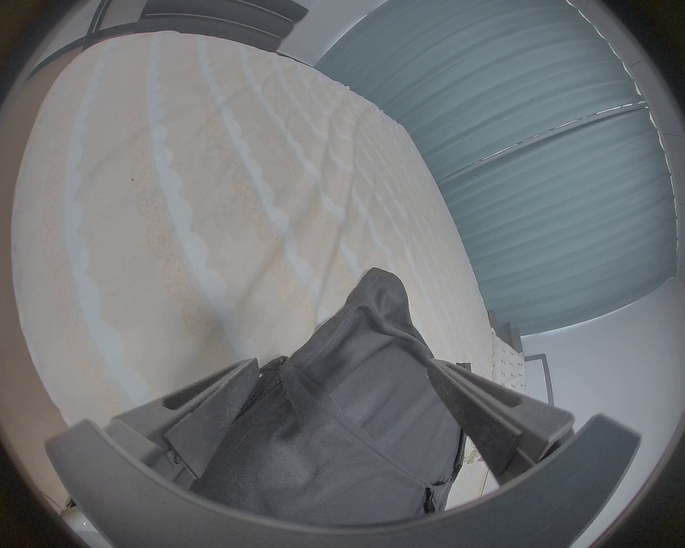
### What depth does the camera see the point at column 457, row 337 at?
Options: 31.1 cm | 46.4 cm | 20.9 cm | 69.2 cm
46.4 cm

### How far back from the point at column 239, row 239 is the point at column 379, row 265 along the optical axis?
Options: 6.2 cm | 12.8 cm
12.8 cm

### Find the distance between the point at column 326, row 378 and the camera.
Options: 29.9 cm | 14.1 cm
14.1 cm

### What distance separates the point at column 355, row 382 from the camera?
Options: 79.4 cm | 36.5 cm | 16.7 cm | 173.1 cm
16.7 cm

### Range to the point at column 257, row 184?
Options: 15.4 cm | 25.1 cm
15.4 cm

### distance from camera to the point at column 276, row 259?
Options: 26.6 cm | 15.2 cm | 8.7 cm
15.2 cm

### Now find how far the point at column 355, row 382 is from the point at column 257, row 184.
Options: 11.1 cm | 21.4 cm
21.4 cm

